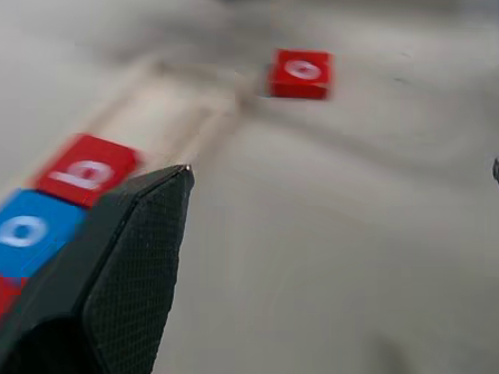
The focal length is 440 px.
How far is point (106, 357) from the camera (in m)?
0.06
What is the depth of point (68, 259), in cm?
6.3
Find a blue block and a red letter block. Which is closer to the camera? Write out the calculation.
Blue block: pixel (35, 224), depth ≈ 15.5 cm
Red letter block: pixel (95, 164), depth ≈ 17.7 cm
Compare the depths: 15.5 < 17.7
Closer: blue block
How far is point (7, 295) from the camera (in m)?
0.14
